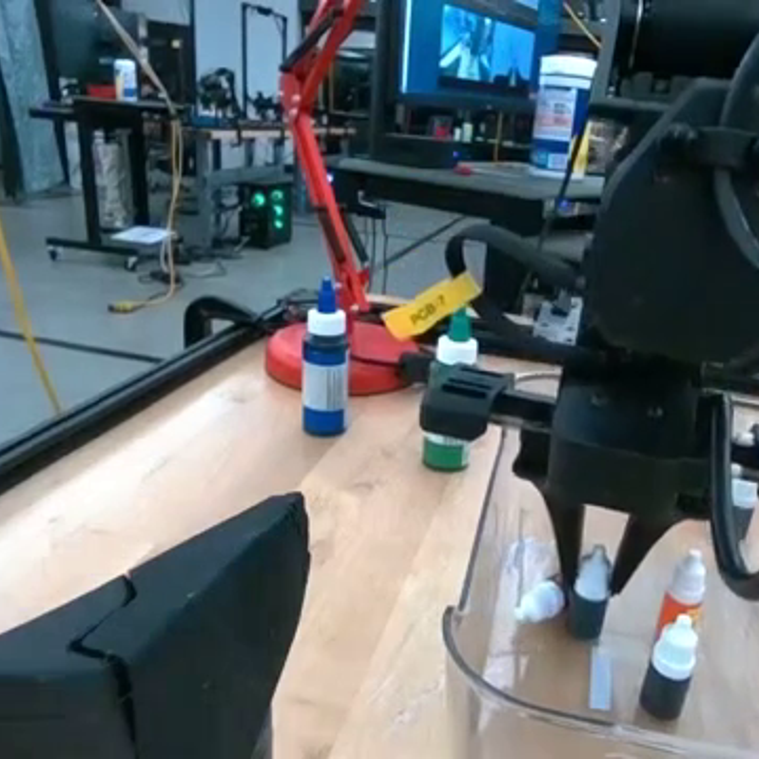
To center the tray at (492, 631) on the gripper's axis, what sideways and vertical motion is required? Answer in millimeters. left: 3 mm, down: 176 mm
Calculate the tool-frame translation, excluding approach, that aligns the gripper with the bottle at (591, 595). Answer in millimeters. right: 44 mm, down: 150 mm
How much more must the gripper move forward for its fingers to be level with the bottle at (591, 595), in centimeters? 17.6 cm
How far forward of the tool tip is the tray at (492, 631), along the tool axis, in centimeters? 18.2 cm
